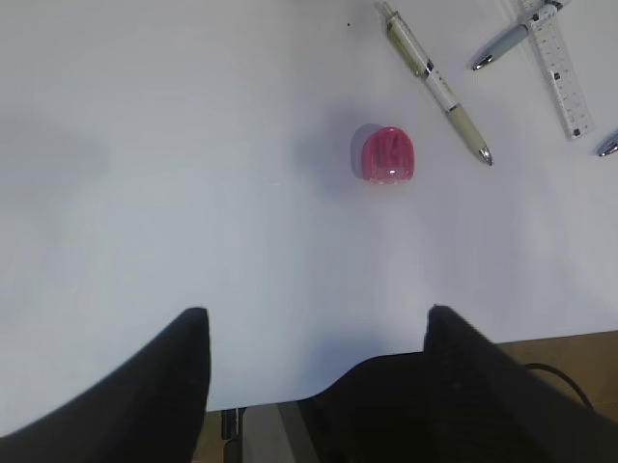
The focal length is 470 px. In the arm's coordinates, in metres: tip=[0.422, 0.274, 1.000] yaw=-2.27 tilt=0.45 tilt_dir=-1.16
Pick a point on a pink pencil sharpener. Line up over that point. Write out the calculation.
Pink pencil sharpener: at (387, 158)
Going straight down, the gripper lands at: (247, 270)
Offset right in the image ≈ 0.099 m
Offset up in the image ≈ 0.082 m
Image right, in the arm's axes = (cos(yaw), sin(yaw)) = (cos(-2.27), sin(-2.27)) = (-0.644, -0.765)
Image up, in the arm's axes = (-sin(yaw), cos(yaw)) = (0.765, -0.644)
Move = offset right · image right + offset up · image up = 0.099 · (-0.644, -0.765) + 0.082 · (0.765, -0.644) = (-0.001, -0.129) m
Goal = tip + move = (0.422, 0.274) + (-0.001, -0.129) = (0.421, 0.145) m
Distance to move = √((-0.001)² + (-0.129)²) = 0.129 m
Already lined up (within 0.02 m)? 0.129 ≥ 0.02, so no
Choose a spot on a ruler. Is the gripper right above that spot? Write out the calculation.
Ruler: at (558, 69)
Going straight down, the gripper lands at: (247, 270)
Offset right in the image ≈ 0.250 m
Offset up in the image ≈ 0.164 m
Image right, in the arm's axes = (cos(yaw), sin(yaw)) = (cos(-2.27), sin(-2.27)) = (-0.644, -0.765)
Image up, in the arm's axes = (-sin(yaw), cos(yaw)) = (0.765, -0.644)
Move = offset right · image right + offset up · image up = 0.250 · (-0.644, -0.765) + 0.164 · (0.765, -0.644) = (-0.036, -0.297) m
Goal = tip + move = (0.422, 0.274) + (-0.036, -0.297) = (0.386, -0.023) m
Distance to move = √((-0.036)² + (-0.297)²) = 0.299 m
Lined up (within 0.02 m)? 0.299 ≥ 0.02, so no
